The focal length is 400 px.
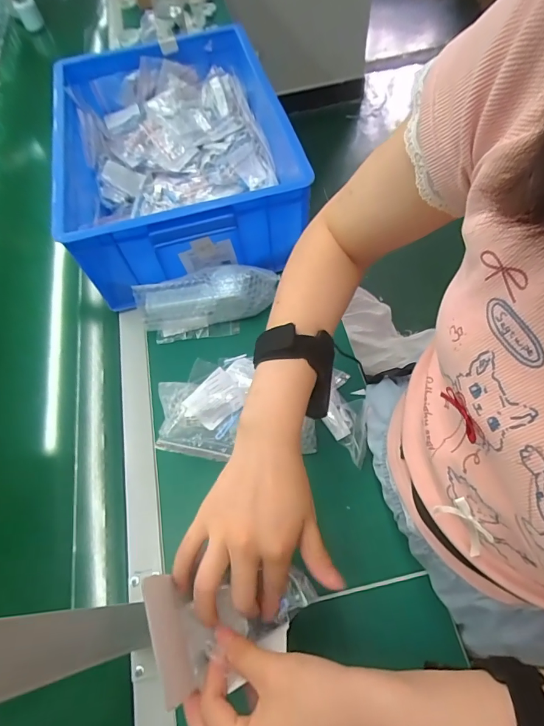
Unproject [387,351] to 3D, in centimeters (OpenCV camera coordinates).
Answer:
(32.6, -3.3, 113.3)

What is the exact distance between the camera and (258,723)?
0.739 ft

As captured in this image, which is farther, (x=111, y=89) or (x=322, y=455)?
(x=111, y=89)

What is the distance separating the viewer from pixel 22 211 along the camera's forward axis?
1.40 metres

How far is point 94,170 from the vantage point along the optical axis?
68.5cm

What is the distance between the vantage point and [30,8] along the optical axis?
106.8 centimetres

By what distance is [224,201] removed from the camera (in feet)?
1.67

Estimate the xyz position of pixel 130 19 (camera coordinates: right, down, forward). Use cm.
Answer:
(-37.8, -91.5, 107.6)

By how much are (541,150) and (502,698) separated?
0.30 metres

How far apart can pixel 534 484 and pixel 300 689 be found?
17.5 centimetres

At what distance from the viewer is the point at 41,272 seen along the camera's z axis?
1.52 m

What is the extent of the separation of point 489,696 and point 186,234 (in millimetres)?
528

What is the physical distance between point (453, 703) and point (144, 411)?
526 mm

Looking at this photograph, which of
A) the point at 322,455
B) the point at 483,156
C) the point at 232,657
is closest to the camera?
the point at 483,156

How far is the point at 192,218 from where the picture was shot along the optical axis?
514mm

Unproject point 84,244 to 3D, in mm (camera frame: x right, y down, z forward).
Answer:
(-239, -151, 514)

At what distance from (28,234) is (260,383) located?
4.904ft

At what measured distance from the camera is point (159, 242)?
20.84 inches

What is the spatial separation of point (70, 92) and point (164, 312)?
1.304 ft

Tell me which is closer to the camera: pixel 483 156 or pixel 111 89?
pixel 483 156

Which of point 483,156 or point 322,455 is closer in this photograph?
point 483,156

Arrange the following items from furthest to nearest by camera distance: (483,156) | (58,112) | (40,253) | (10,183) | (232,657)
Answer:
(40,253)
(10,183)
(58,112)
(232,657)
(483,156)

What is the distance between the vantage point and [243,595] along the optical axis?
0.28 m
